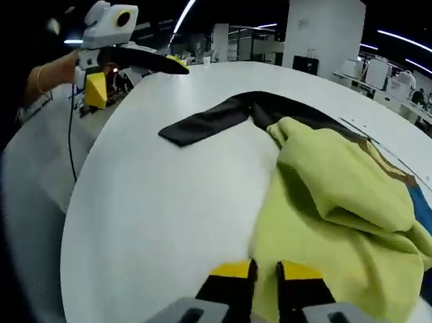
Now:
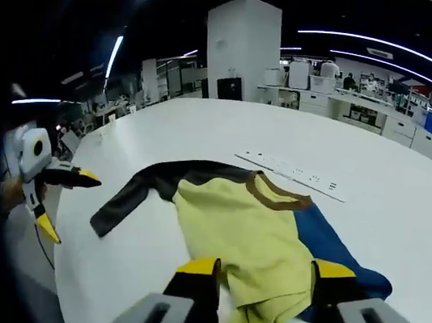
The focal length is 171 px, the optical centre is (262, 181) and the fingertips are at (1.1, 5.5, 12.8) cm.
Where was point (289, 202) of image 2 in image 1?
[399, 174]
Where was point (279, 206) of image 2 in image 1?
[392, 175]
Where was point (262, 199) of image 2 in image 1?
[377, 163]
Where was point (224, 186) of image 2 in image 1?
[339, 138]
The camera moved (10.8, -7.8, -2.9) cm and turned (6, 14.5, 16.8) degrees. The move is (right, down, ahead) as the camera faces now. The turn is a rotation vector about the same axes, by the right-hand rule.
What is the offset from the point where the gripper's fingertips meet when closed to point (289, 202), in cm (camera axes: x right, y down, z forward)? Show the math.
In image 1: (399, 174)
Lens distortion: too large to triangulate
Estimated depth ≈ 29.2 cm
Right of the camera = (x - centre x) × depth / focal length = (289 - 262) × 29.2 / 171 = 4.6 cm
Down from the camera = (y - centre y) × depth / focal length = (202 - 181) × 29.2 / 171 = 3.6 cm
Offset = (right, down, depth) - fingertips = (4.6, 3.6, 29.2) - (1.1, 5.5, 12.8) = (3.5, -1.9, 16.4) cm
Between the fingers? no
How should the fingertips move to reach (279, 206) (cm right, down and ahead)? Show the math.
In image 1: (392, 175)
Lens distortion: too large to triangulate
Estimated depth ≈ 28.5 cm
Right of the camera = (x - centre x) × depth / focal length = (279 - 262) × 28.5 / 171 = 2.8 cm
Down from the camera = (y - centre y) × depth / focal length = (206 - 181) × 28.5 / 171 = 4.2 cm
Offset = (right, down, depth) - fingertips = (2.8, 4.2, 28.5) - (1.1, 5.5, 12.8) = (1.7, -1.3, 15.7) cm
Between the fingers? no
